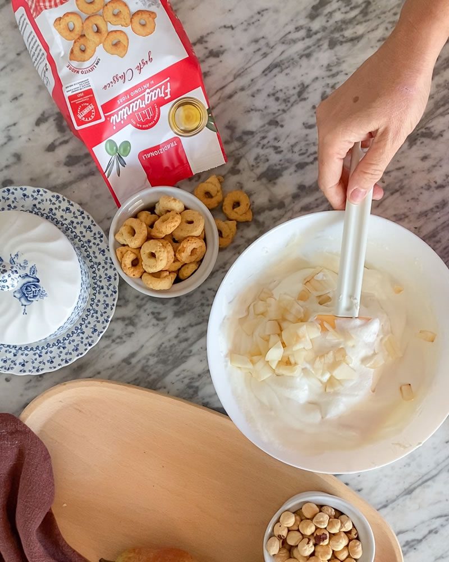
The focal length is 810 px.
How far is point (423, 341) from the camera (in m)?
0.729
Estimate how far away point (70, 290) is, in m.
0.718
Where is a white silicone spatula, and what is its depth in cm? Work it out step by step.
Position in the image: (353, 249)
Edge pixels: (347, 316), (360, 144)
Size in pixels = sqrt((360 - 347)^2 + (316 - 144)^2) = 172 px
Real size ≈ 14.4 cm
Depth = focal length * real size / size in pixels = 810 * 14.4 / 172 = 67.8 cm
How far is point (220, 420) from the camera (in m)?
0.773
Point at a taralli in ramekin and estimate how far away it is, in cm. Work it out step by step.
Position in the image: (164, 243)
Edge pixels: (134, 196), (193, 288)
Size in pixels = sqrt((193 - 134)^2 + (288 - 196)^2) = 109 px
Real size ≈ 9.9 cm
Depth = focal length * real size / size in pixels = 810 * 9.9 / 109 = 73.6 cm
